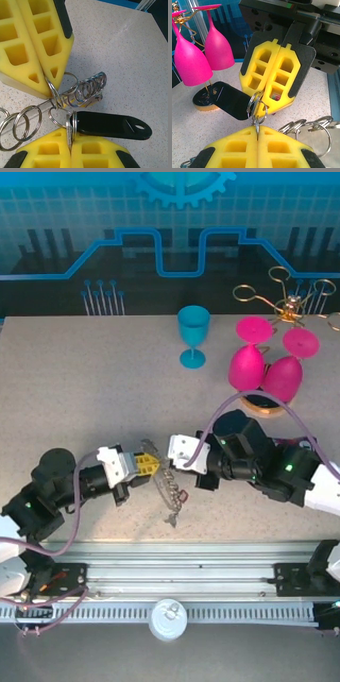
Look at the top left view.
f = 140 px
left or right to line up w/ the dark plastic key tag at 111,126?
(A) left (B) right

B

